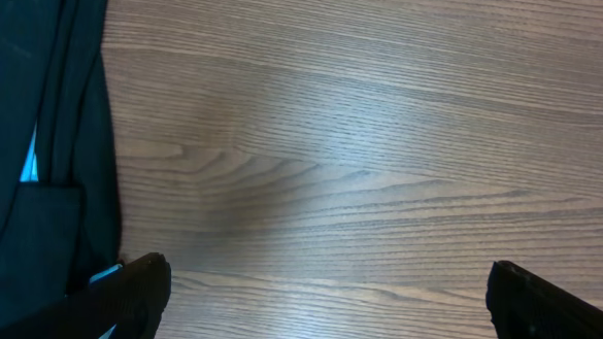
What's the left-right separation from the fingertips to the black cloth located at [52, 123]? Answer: left: 24.2 centimeters
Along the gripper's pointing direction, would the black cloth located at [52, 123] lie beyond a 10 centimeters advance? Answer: yes
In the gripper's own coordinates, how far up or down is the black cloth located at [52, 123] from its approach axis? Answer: down: 3.0 centimeters
